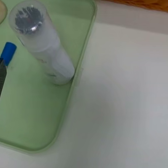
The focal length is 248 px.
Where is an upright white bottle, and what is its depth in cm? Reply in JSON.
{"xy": [42, 40], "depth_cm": 25.3}
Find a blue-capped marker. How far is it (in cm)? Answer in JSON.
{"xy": [8, 52], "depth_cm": 39.1}
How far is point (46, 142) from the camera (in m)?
0.342
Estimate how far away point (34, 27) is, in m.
0.235
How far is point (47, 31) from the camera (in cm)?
25.1
